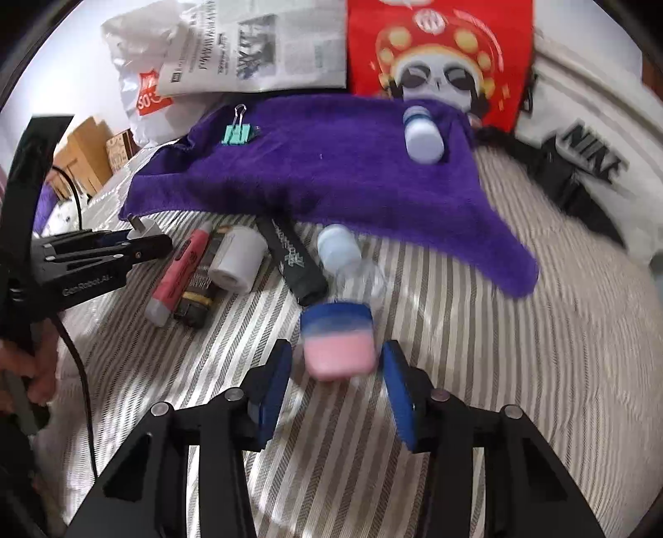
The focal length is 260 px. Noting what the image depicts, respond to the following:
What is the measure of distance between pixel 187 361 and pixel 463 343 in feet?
0.52

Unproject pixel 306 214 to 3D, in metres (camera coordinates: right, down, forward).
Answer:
(-0.021, -0.047, 0.172)

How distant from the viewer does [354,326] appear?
0.382 feet

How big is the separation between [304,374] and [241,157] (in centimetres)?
23.6

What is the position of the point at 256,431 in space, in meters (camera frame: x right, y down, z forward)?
(-0.023, 0.044, 0.062)

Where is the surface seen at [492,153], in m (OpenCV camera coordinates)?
(0.193, -0.159, 0.244)

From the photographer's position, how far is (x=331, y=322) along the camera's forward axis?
4.62 inches

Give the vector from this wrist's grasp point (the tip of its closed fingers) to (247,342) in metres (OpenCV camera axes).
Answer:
(-0.051, -0.003, 0.003)

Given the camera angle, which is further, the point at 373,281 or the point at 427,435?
the point at 373,281

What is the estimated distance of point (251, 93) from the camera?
28.2 centimetres

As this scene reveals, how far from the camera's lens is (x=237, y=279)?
13.3 cm

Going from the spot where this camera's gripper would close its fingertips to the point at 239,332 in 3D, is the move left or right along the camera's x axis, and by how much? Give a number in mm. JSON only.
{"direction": "left", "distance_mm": 57}

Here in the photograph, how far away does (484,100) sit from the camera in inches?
8.61

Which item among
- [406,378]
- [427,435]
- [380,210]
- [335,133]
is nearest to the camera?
[427,435]

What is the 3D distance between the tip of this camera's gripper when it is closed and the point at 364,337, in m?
0.02

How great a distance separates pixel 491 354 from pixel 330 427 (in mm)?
94

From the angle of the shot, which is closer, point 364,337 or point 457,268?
point 364,337

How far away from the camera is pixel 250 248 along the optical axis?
0.14 metres

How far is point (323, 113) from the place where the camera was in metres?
0.28

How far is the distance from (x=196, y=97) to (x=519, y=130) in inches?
19.14

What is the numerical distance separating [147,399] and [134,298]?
8.5 centimetres

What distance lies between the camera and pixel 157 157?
0.22 m

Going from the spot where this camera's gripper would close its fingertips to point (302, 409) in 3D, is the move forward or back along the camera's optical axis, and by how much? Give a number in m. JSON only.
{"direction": "back", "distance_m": 0.019}

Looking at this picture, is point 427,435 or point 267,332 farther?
point 267,332

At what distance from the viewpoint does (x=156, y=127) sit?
30.3 cm

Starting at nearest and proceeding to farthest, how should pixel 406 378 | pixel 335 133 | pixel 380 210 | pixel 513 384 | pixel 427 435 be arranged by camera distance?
pixel 427 435, pixel 406 378, pixel 513 384, pixel 380 210, pixel 335 133

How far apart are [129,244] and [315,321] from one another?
0.14 meters
